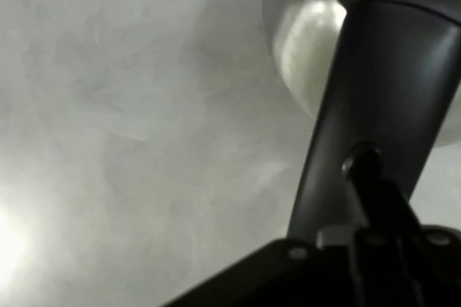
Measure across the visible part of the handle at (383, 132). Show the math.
True size ≈ 3.9 cm
Edge pixels: (319, 112), (432, 147)
Size in pixels = √((432 − 319)² + (147 − 112)²) = 118 px
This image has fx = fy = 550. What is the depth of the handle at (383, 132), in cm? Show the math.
Distance from the camera = focal length × true size / size in pixels = 550 × 3.9 / 118 = 18.2 cm
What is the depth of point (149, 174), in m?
0.426
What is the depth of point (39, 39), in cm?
43.0
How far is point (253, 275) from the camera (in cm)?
11.2
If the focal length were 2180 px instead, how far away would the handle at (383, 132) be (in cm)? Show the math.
Distance from the camera = focal length × true size / size in pixels = 2180 × 3.9 / 118 = 72.1 cm
